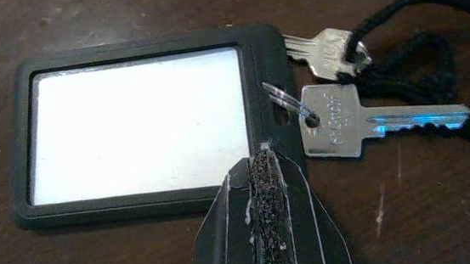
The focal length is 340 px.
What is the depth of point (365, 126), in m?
0.11
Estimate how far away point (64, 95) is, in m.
0.13
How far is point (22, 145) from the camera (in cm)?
12.7
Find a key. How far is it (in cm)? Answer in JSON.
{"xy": [348, 121], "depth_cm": 11.5}
